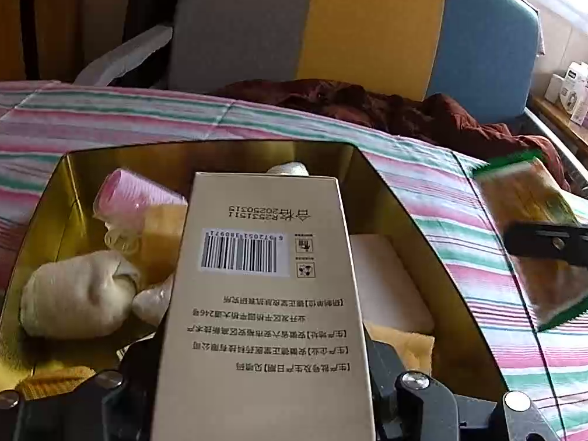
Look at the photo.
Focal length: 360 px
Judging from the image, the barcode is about 24 mm long.
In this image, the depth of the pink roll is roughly 238 mm.
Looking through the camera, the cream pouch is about 184 mm away.
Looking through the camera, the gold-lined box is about 263 mm away.
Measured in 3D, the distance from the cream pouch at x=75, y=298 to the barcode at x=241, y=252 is 136 mm.
